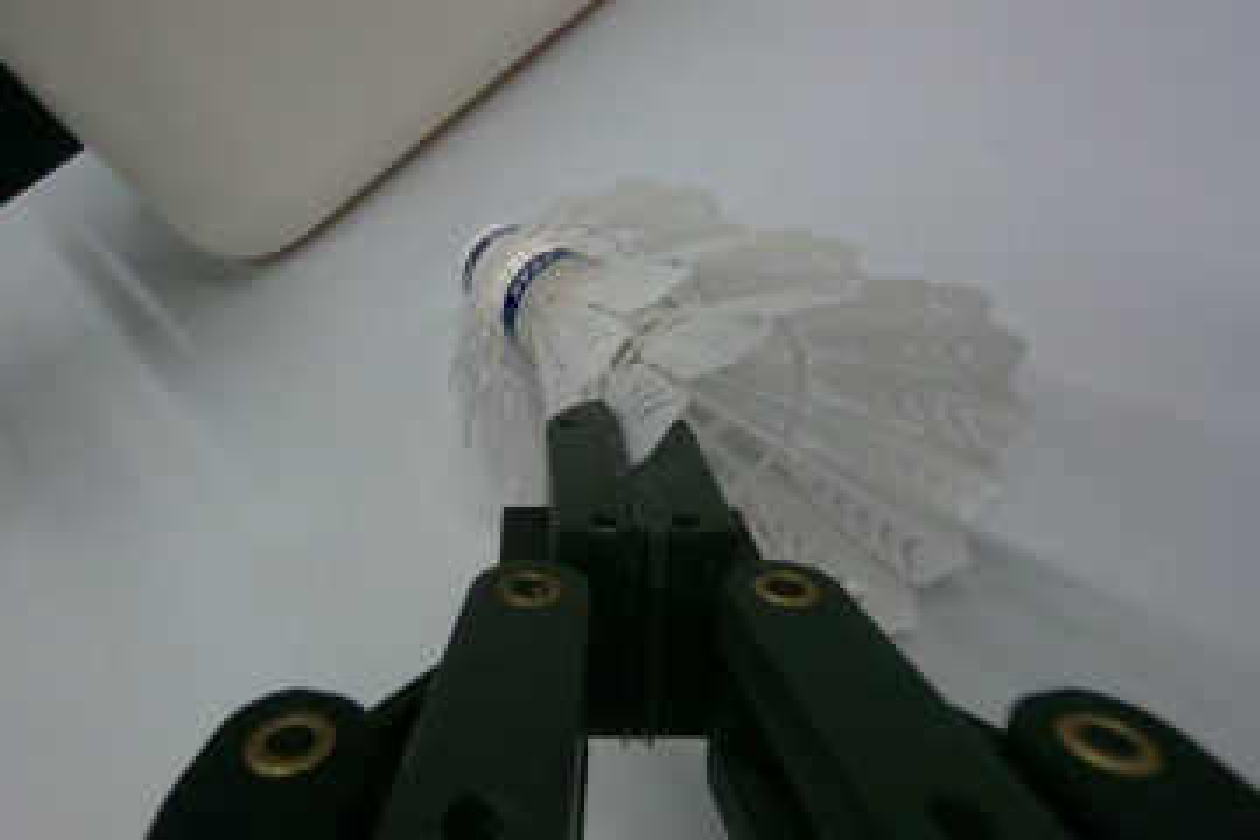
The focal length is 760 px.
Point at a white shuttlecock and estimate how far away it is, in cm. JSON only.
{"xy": [673, 313], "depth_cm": 12.7}
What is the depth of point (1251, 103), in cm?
15.6
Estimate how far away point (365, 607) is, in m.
0.162
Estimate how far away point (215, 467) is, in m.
0.210
